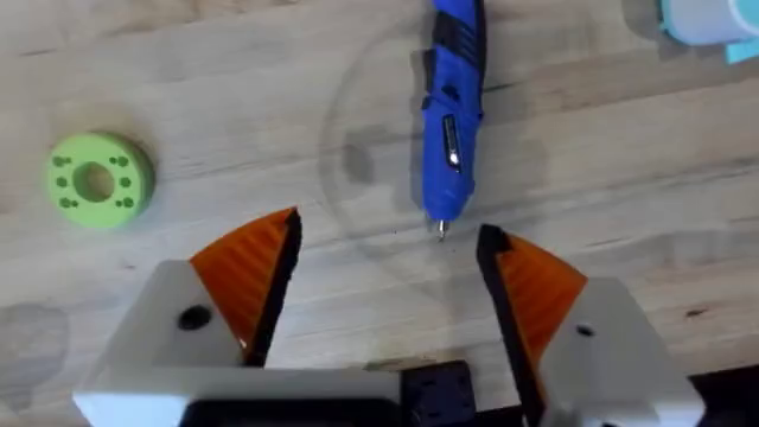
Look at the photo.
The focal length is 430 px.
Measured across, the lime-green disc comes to 0.090 m.
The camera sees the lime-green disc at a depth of 0.388 m.
